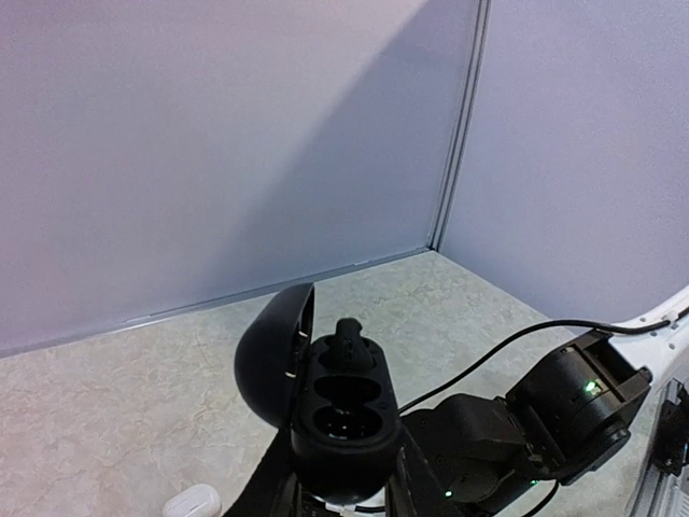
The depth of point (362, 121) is 0.711 metres.
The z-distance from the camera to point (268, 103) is 0.573 metres.
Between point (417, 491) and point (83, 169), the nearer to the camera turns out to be point (417, 491).
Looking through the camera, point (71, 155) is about 0.409 metres away.
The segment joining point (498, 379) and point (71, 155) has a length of 0.750 metres.
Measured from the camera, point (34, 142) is 0.365 metres away.
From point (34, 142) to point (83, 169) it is 0.086 metres.
